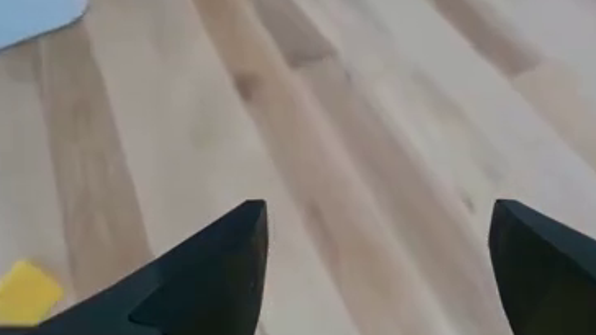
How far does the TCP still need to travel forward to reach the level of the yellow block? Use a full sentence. Along the tool axis, the yellow block sits beyond the tool tip by 5.8 inches.
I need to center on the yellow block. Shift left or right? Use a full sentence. For alignment with the yellow block, the direction of travel is left.
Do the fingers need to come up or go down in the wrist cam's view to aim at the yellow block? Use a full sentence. In the wrist camera image, pointing straight at the yellow block requires the gripper to move down.
